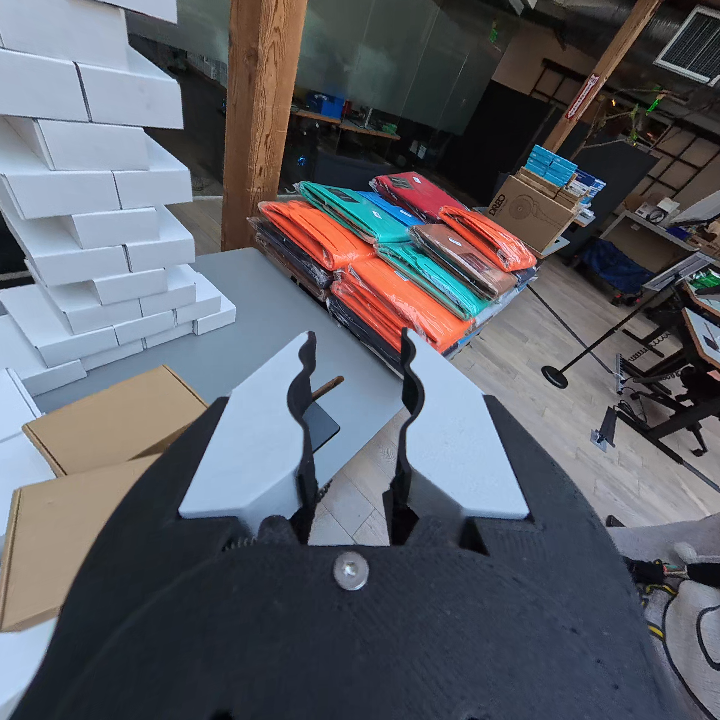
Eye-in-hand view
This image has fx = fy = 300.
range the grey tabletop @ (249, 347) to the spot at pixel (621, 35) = 570.7 cm
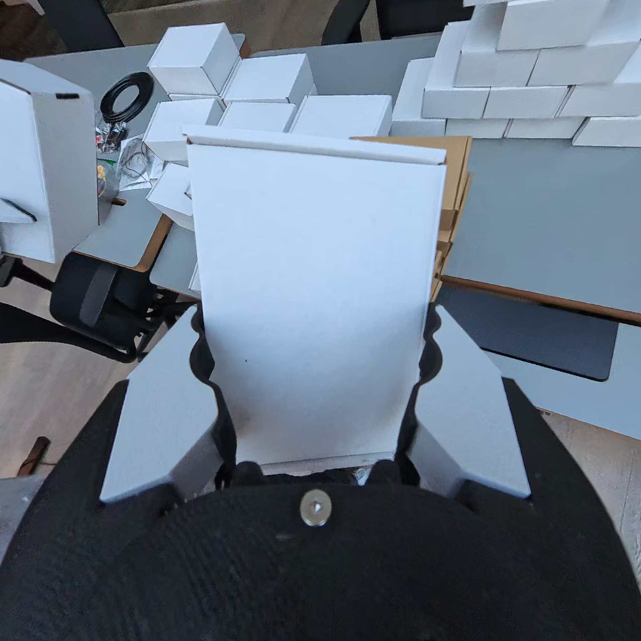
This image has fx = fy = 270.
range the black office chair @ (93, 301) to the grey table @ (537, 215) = 115.6 cm
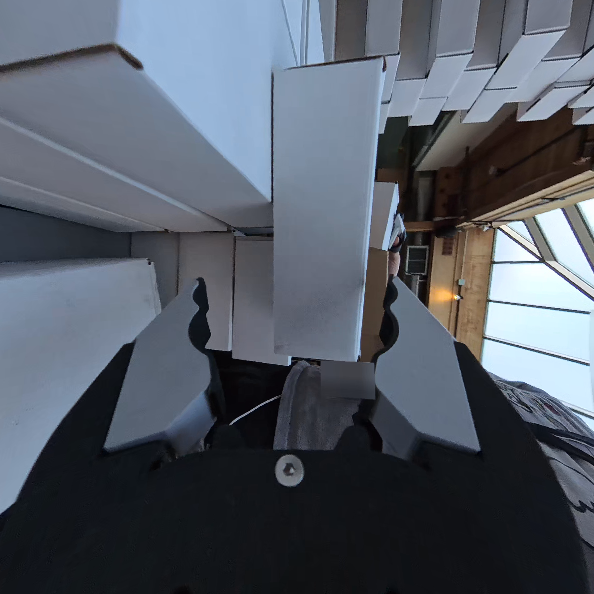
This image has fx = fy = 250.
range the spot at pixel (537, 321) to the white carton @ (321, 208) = 655.0 cm
